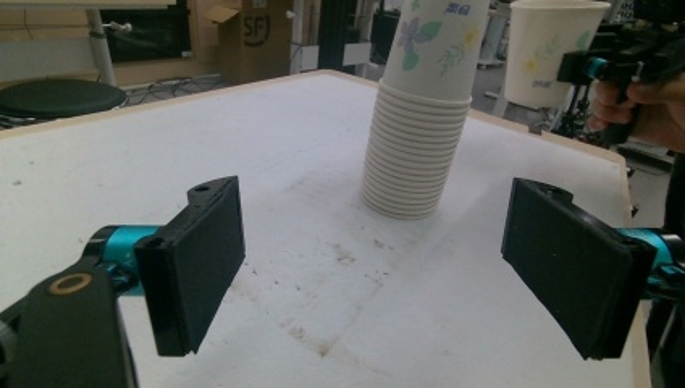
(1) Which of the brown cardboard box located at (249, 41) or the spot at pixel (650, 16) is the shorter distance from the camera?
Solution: the spot at pixel (650, 16)
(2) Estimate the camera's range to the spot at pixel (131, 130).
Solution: about 0.374 meters
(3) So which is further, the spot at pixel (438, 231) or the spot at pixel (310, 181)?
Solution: the spot at pixel (310, 181)
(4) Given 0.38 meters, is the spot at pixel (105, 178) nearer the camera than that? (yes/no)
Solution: yes
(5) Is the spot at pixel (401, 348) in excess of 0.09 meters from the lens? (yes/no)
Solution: yes
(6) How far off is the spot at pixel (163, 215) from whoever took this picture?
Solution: about 0.258 meters
